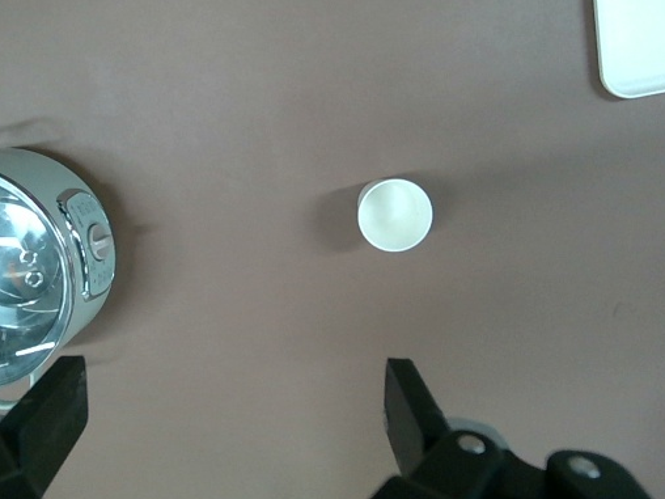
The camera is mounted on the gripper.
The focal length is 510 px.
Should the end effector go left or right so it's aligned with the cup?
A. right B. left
A.
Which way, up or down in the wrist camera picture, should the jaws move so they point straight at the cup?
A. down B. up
B.
